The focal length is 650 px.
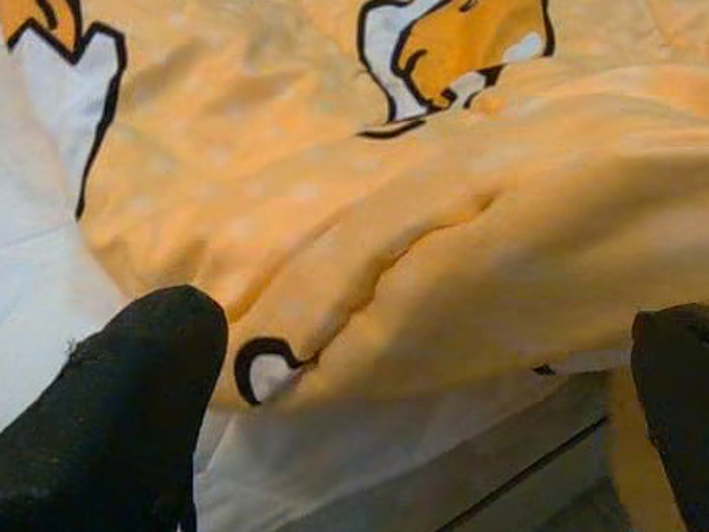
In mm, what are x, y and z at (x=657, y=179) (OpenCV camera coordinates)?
(75, -21, 159)

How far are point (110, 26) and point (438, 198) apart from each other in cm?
26.1

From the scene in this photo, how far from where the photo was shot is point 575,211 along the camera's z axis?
0.167m

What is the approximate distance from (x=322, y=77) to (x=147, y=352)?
0.329m

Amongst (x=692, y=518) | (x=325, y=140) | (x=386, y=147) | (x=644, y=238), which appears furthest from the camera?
(x=325, y=140)

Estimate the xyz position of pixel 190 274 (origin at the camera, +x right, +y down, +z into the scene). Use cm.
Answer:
(-7.1, 0.4, 28.5)

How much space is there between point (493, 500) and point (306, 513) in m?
0.259

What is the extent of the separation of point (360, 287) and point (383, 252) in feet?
0.045

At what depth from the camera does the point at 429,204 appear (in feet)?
0.621

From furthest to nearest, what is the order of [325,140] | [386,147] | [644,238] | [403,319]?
[325,140]
[386,147]
[403,319]
[644,238]

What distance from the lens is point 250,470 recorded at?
0.323 m

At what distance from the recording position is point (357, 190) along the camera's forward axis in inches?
10.45

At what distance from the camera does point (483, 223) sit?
178 millimetres

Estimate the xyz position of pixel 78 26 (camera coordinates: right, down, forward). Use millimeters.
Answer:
(-150, -131, 359)

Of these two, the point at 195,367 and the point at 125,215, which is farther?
the point at 125,215

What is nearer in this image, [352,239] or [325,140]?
[352,239]

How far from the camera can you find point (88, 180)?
1.059ft

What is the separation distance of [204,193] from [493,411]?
0.207 metres

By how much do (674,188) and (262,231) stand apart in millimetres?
156

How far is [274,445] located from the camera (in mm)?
323

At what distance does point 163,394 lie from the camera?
7.8 centimetres

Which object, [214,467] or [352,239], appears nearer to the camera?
[352,239]

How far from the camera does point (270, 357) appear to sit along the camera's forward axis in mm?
220
